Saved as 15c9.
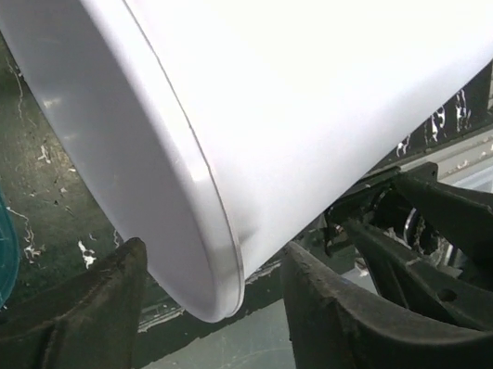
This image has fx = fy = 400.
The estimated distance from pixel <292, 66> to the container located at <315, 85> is 1.4 cm.
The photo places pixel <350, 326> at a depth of 7.6 cm.
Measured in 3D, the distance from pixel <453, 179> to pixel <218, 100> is 60.1 cm.
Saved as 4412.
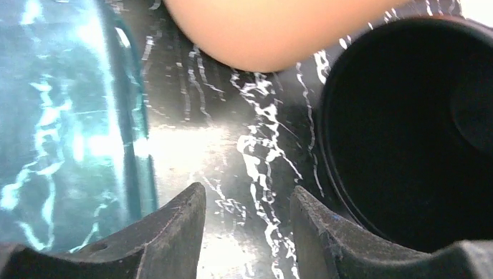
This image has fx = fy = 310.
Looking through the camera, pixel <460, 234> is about 30.5 cm away.
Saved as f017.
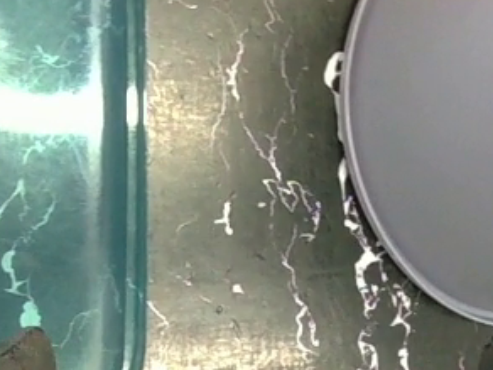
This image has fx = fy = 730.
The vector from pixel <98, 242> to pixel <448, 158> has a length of 16.0 cm.
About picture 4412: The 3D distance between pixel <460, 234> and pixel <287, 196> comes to 18.3 cm.
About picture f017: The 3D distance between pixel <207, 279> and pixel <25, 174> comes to 9.5 cm.
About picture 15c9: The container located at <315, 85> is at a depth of 15.3 cm.
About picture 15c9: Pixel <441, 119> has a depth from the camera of 57.5 cm.
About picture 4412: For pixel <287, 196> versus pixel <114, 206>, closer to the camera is pixel <114, 206>.
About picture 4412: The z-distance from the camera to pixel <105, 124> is 21.2 cm.
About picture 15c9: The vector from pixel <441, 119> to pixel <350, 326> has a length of 57.0 cm.
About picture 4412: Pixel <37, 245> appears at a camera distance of 24.6 cm.
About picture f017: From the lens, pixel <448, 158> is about 32.1 cm away.
